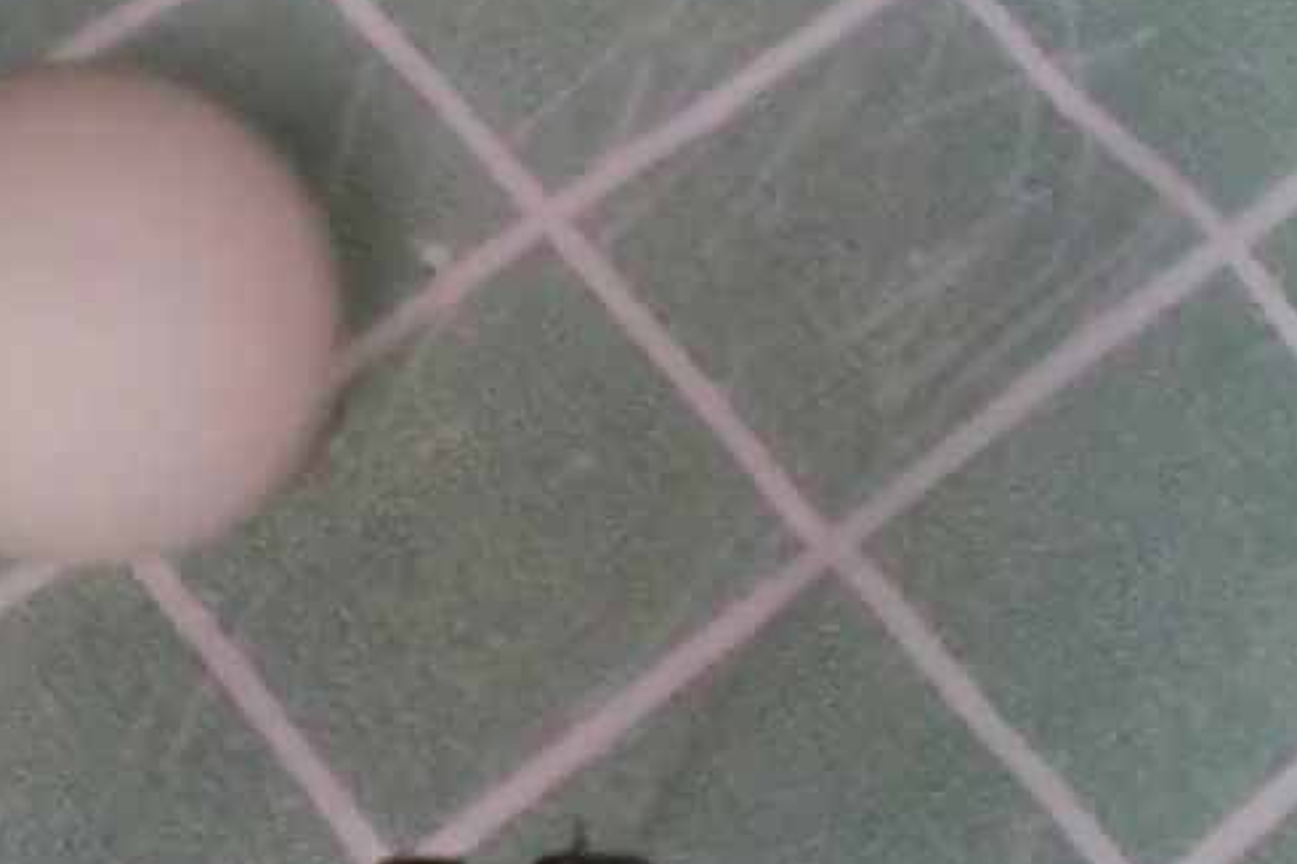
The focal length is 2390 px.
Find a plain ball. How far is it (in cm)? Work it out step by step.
Pixel: (86, 272)
Edge pixels: (82, 70), (82, 562)
Apparent size = 562 - 70 = 492 px
True size ≈ 3.9 cm
Distance = focal length × true size / apparent size = 2390 × 3.9 / 492 = 18.9 cm
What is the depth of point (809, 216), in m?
0.22
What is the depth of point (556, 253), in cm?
21.5
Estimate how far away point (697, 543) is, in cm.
20.7
